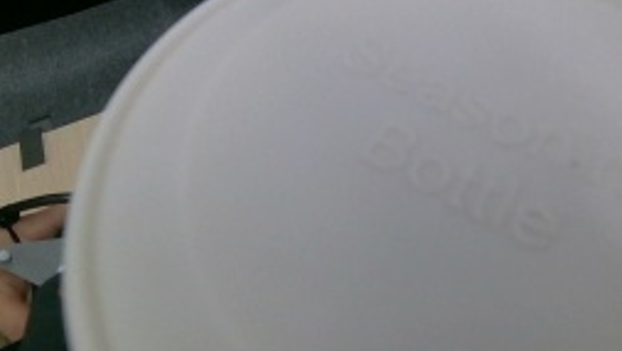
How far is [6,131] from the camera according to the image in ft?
4.690

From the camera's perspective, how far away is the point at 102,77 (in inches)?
59.25

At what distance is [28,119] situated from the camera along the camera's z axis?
4.758 ft

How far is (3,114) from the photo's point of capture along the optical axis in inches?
57.58
